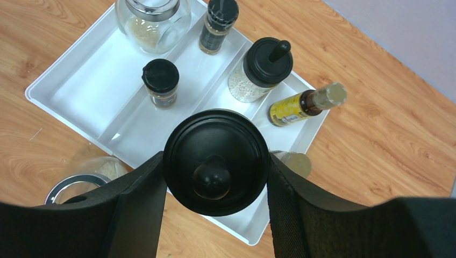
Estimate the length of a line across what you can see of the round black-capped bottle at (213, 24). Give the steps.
Real size ≈ 3.7 cm
Opposite edges: (204, 22), (230, 29)
Apparent size = √((230 - 204)² + (29 - 22)²) = 27 px
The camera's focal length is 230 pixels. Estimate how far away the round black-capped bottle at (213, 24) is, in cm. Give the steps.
Depth = focal length · real size / apparent size = 230 · 3.7 / 27 = 31.5 cm
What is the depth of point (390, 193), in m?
0.45
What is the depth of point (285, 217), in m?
0.09
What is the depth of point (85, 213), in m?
0.06
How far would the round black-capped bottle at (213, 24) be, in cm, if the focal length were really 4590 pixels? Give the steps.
Depth = focal length · real size / apparent size = 4590 · 3.7 / 27 = 629.0 cm
